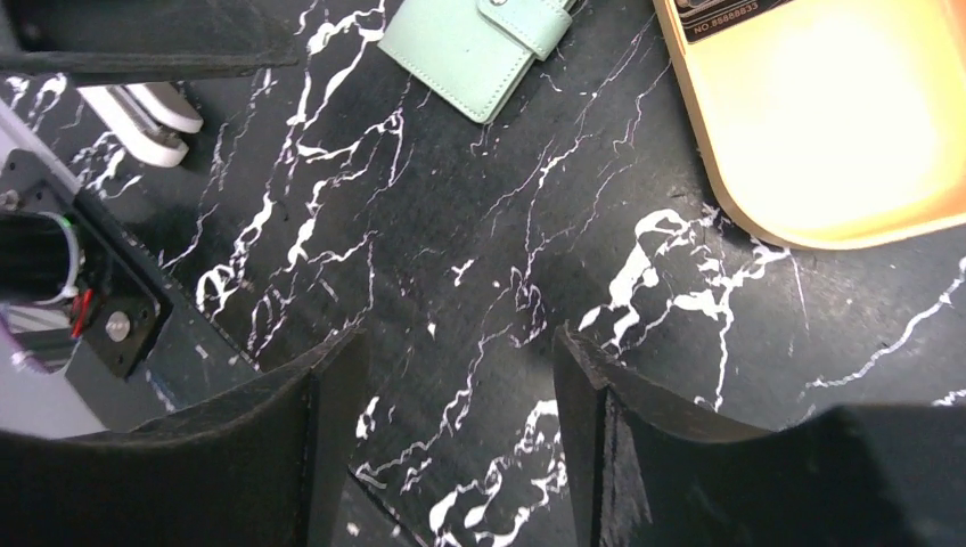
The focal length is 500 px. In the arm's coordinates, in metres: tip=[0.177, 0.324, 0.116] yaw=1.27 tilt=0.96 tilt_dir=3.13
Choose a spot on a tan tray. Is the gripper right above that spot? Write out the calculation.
Tan tray: at (823, 86)
Going straight down, the gripper lands at: (541, 319)
Error right in the image ≈ 0.118 m
Error up in the image ≈ 0.094 m
Image right, in the arm's axes = (cos(yaw), sin(yaw)) = (cos(1.27), sin(1.27)) = (0.296, 0.955)
Image up, in the arm's axes = (-sin(yaw), cos(yaw)) = (-0.955, 0.296)
Move = error right × image right + error up × image up = 0.118 × (0.296, 0.955) + 0.094 × (-0.955, 0.296) = (-0.055, 0.141) m
Target = tip + move = (0.177, 0.324) + (-0.055, 0.141) = (0.122, 0.465) m
Length of the move = √((-0.055)² + 0.141²) = 0.151 m
Lined up (within 0.02 m)? 0.151 ≥ 0.02, so no
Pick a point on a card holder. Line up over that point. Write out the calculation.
Card holder: at (467, 45)
Going straight down, the gripper lands at: (541, 319)
Error right in the image ≈ -0.028 m
Error up in the image ≈ 0.131 m
Image right, in the arm's axes = (cos(yaw), sin(yaw)) = (cos(1.27), sin(1.27)) = (0.296, 0.955)
Image up, in the arm's axes = (-sin(yaw), cos(yaw)) = (-0.955, 0.296)
Move = error right × image right + error up × image up = -0.028 × (0.296, 0.955) + 0.131 × (-0.955, 0.296) = (-0.133, 0.012) m
Target = tip + move = (0.177, 0.324) + (-0.133, 0.012) = (0.044, 0.336) m
Length of the move = √((-0.133)² + 0.012²) = 0.134 m
Already lined up (within 0.02 m)? 0.134 ≥ 0.02, so no
